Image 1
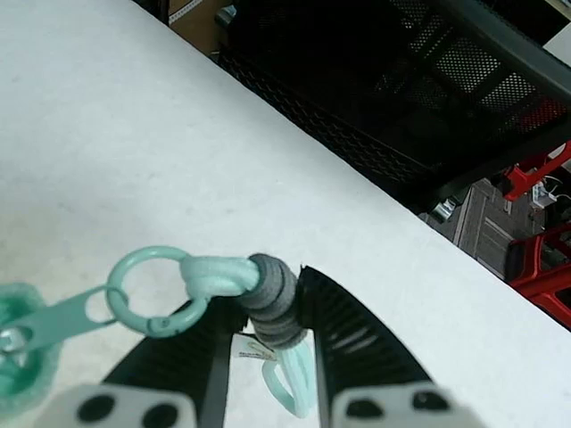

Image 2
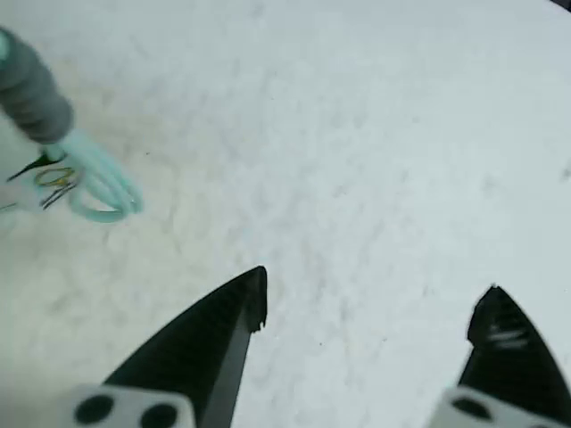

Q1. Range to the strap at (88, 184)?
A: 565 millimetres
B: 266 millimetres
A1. B

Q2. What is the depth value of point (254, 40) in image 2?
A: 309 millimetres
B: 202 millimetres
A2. A

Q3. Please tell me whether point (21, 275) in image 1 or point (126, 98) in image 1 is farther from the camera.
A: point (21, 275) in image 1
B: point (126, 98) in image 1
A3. B

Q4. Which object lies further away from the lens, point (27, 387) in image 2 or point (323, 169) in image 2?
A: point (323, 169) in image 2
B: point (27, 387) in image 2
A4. A

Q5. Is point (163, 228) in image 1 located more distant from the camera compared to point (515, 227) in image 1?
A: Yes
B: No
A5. B

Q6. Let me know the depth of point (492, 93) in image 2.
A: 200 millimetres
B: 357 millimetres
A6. B

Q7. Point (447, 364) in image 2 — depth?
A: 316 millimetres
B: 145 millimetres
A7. A

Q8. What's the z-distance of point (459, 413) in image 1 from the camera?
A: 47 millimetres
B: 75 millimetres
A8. B

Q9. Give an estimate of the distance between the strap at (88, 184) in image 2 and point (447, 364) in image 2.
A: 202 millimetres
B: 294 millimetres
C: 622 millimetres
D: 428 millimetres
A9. B

